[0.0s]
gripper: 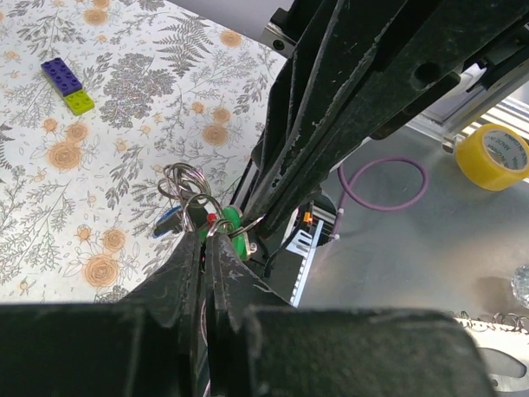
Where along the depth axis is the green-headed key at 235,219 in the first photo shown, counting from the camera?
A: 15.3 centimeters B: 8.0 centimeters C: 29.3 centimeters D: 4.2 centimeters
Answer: A
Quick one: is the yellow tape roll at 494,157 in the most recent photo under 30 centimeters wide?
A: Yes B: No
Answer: A
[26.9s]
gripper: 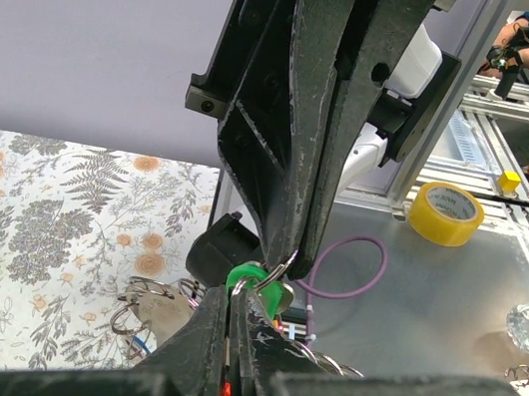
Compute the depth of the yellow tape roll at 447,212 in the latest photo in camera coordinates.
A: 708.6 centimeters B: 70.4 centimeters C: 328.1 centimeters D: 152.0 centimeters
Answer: B
